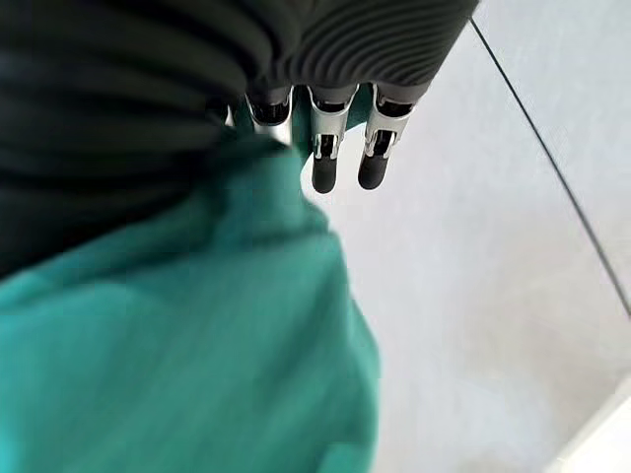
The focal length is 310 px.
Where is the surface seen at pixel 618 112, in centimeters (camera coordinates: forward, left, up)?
(48.4, -50.5, 21.9)

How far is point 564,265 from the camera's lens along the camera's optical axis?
57.2 cm

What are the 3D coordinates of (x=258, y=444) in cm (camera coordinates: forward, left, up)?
(8.1, 1.1, -5.1)

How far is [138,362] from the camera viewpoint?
0.071 m

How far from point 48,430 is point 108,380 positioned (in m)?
0.013

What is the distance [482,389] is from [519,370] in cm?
11.2

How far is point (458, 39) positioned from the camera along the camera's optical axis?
0.680 m

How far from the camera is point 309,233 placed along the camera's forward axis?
3.53 inches

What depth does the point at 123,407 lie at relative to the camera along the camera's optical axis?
6.8cm

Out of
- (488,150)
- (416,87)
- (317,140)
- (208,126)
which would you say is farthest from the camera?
(488,150)

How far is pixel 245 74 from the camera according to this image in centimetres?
6.0

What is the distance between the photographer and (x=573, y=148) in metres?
0.543

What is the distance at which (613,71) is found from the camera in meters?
0.479

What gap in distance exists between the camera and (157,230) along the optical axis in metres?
0.065

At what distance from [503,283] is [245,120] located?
0.721 meters

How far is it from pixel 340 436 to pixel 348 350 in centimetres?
2.5

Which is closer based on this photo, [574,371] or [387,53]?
[387,53]

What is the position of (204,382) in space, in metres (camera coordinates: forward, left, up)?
(0.074, 0.023, -0.032)

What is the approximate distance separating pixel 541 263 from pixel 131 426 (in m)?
0.737

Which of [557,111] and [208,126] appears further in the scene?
[557,111]

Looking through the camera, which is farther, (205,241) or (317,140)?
(317,140)

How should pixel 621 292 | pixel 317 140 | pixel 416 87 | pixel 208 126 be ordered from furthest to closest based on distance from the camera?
pixel 621 292 → pixel 317 140 → pixel 416 87 → pixel 208 126

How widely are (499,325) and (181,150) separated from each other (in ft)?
2.627
